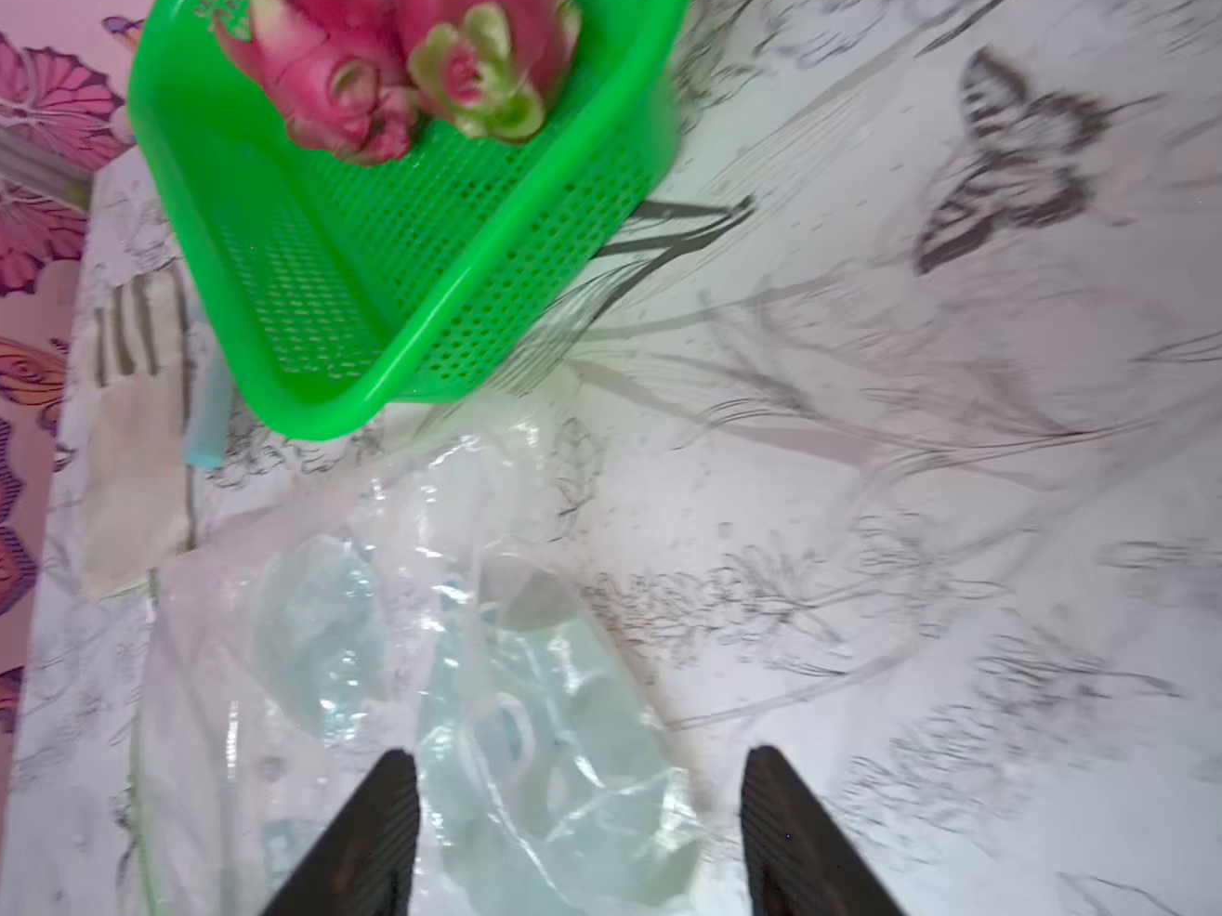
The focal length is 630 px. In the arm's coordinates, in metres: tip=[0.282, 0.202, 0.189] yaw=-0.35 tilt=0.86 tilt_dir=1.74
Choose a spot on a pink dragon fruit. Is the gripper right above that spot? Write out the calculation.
Pink dragon fruit: pixel (483, 8)
Spot straight below the gripper: (808, 677)
Offset right in the picture ≈ -0.098 m
Offset up in the picture ≈ 0.263 m
Picture right, in the arm's axes = (cos(yaw), sin(yaw)) = (cos(-0.35), sin(-0.35)) = (0.939, -0.343)
Picture up, in the arm's axes = (-sin(yaw), cos(yaw)) = (0.343, 0.939)
Move = offset right × picture right + offset up × picture up = -0.098 × (0.939, -0.343) + 0.263 × (0.343, 0.939) = (-0.002, 0.281) m
Target = tip + move = (0.282, 0.202) + (-0.002, 0.281) = (0.280, 0.483) m
Distance to move = √((-0.002)² + 0.281²) = 0.281 m
Lined up (within 0.02 m)? 0.281 ≥ 0.02, so no
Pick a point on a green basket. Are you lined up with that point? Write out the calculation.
Green basket: pixel (378, 280)
Spot straight below the gripper: (808, 677)
Offset right in the picture ≈ -0.248 m
Offset up in the picture ≈ 0.215 m
Picture right, in the arm's axes = (cos(yaw), sin(yaw)) = (cos(-0.35), sin(-0.35)) = (0.939, -0.343)
Picture up, in the arm's axes = (-sin(yaw), cos(yaw)) = (0.343, 0.939)
Move = offset right × picture right + offset up × picture up = -0.248 × (0.939, -0.343) + 0.215 × (0.343, 0.939) = (-0.159, 0.287) m
Target = tip + move = (0.282, 0.202) + (-0.159, 0.287) = (0.123, 0.489) m
Distance to move = √((-0.159)² + 0.287²) = 0.328 m
Lined up (within 0.02 m)? 0.328 ≥ 0.02, so no
